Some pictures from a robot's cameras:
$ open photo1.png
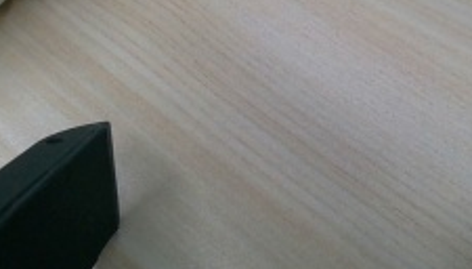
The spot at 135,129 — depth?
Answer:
10.8 cm.
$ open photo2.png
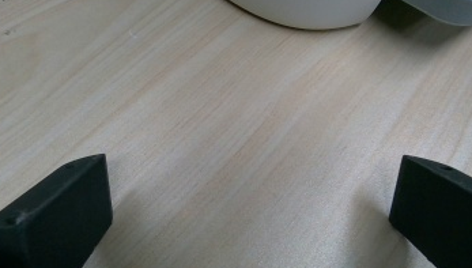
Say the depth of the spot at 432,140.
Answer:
11.6 cm.
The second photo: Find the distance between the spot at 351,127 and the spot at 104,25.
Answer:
12.2 cm.
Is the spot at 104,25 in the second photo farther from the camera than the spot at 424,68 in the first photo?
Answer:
Yep.
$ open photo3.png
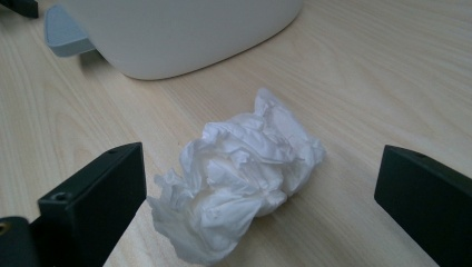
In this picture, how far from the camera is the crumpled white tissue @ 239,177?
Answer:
9.6 cm.
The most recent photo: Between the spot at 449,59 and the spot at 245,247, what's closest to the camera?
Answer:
The spot at 245,247.
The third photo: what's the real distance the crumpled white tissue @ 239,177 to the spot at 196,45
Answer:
10.7 cm.
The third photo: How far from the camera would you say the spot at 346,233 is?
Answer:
11.6 cm.
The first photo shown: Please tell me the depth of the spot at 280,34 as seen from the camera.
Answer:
11.5 cm.
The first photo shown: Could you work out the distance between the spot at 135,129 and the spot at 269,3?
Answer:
4.8 cm.
